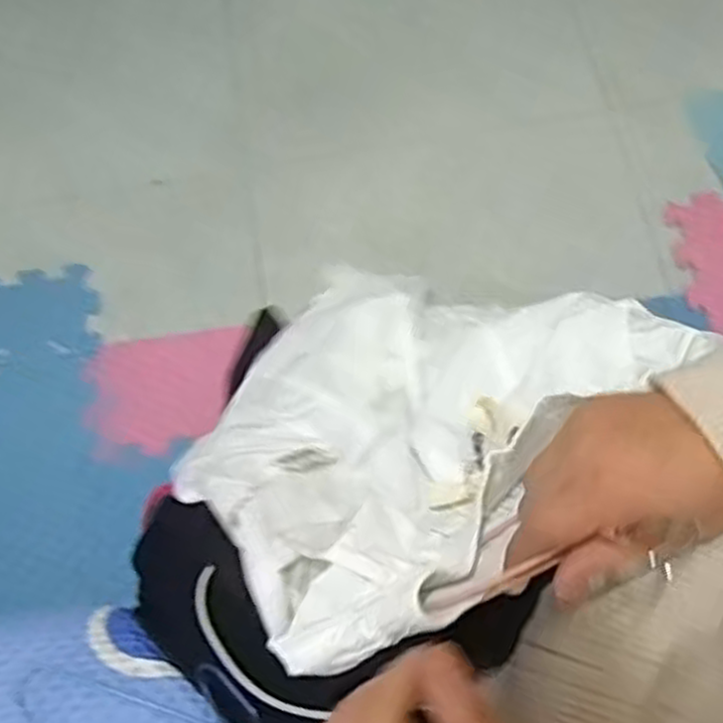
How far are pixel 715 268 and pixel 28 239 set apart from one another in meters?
1.02

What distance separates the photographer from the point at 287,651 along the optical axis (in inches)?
15.15

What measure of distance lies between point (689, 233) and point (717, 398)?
918 mm

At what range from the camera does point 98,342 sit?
1.14m

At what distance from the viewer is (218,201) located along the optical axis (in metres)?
1.23

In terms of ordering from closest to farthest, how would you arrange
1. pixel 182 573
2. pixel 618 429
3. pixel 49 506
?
1. pixel 618 429
2. pixel 182 573
3. pixel 49 506

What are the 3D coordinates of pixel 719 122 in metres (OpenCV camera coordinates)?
(0.574, -0.383, 1.262)

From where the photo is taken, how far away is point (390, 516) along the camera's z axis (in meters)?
0.44

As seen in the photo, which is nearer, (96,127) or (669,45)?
(96,127)

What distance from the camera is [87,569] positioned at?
1.02m

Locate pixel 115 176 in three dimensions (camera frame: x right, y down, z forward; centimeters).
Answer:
(-38.7, -29.2, 123.3)

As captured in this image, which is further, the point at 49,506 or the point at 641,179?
the point at 641,179

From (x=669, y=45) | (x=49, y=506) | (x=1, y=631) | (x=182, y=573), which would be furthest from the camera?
(x=669, y=45)

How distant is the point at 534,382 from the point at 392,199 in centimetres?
82.8

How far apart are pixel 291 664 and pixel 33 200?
3.429 ft

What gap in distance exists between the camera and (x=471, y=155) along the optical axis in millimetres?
1305

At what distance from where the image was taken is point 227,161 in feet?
4.09

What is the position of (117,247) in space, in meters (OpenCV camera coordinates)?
(-0.369, -0.172, 1.185)

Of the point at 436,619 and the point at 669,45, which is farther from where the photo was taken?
the point at 669,45

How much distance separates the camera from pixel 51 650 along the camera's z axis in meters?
0.56

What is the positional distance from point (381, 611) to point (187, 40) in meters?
1.20

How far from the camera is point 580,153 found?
1310 millimetres

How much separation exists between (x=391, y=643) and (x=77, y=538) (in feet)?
2.57
